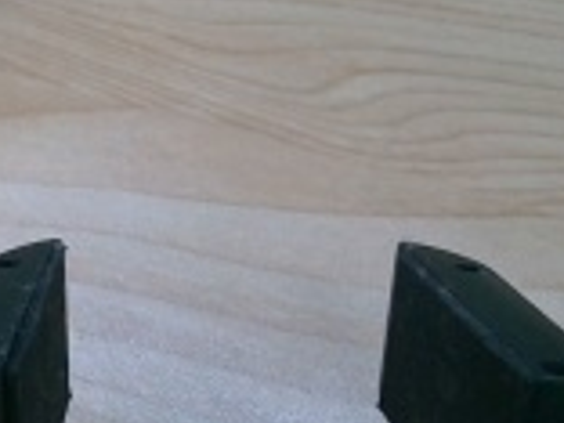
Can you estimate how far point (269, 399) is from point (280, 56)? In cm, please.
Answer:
Best guess: 8.2 cm.
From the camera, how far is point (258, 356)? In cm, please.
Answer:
Close to 13.2 cm.
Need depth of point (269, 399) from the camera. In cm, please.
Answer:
Around 12.7 cm.
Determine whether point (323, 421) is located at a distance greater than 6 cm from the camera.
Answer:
yes
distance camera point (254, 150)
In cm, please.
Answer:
Maybe 16.0 cm.
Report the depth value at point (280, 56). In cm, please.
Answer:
That's 17.7 cm.
